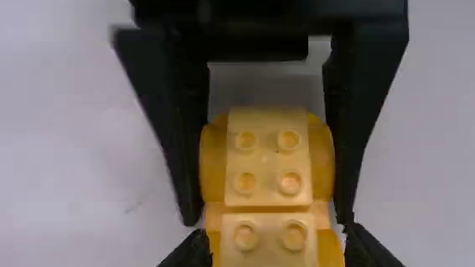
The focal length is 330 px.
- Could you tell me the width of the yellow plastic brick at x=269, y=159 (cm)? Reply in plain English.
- Width-wise, the yellow plastic brick at x=269, y=159 comes in at 3 centimetres.
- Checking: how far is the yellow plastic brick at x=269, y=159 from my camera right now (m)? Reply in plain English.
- The yellow plastic brick at x=269, y=159 has a depth from the camera of 0.12 metres.
